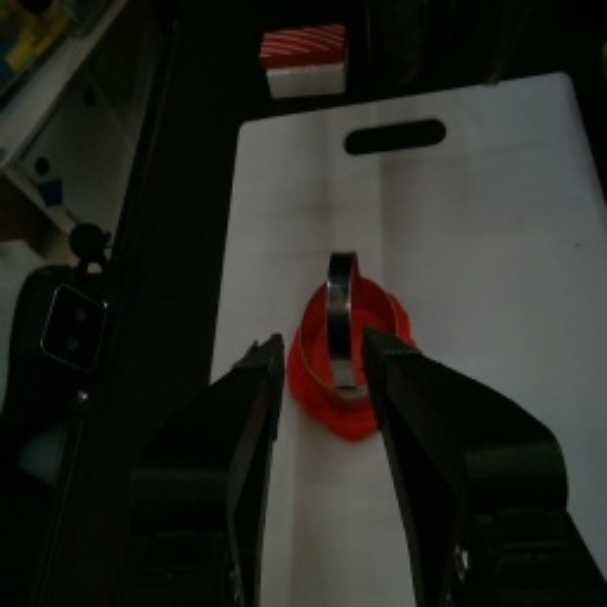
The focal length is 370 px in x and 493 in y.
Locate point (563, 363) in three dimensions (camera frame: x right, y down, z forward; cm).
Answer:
(15.6, 2.7, 21.9)

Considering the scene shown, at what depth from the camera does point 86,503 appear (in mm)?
254

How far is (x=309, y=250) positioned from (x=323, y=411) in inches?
3.87

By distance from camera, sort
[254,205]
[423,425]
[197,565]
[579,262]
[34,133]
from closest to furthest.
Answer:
1. [197,565]
2. [423,425]
3. [579,262]
4. [254,205]
5. [34,133]

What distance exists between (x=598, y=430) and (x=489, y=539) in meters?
0.190

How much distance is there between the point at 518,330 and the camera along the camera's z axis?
231 millimetres

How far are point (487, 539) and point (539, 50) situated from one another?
349mm

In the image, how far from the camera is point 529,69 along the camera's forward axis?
0.303 meters

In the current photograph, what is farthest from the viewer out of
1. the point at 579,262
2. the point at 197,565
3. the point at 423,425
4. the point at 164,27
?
the point at 164,27

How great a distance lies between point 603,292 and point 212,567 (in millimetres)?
264

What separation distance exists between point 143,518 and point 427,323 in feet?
0.689

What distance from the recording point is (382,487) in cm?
21.7

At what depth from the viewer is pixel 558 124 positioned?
0.911 ft

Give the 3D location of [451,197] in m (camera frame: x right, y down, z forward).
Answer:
(0.112, -0.059, 0.275)

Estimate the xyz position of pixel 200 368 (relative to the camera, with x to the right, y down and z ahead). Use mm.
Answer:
(-74, 35, 271)

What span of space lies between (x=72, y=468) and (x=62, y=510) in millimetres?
22

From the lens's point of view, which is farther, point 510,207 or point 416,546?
point 510,207

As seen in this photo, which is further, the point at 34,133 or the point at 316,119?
the point at 34,133

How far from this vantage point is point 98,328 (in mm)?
304

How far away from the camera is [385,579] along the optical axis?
200 millimetres

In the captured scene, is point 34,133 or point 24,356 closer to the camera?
point 24,356

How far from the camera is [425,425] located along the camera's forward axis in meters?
0.088

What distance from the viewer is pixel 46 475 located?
0.893ft
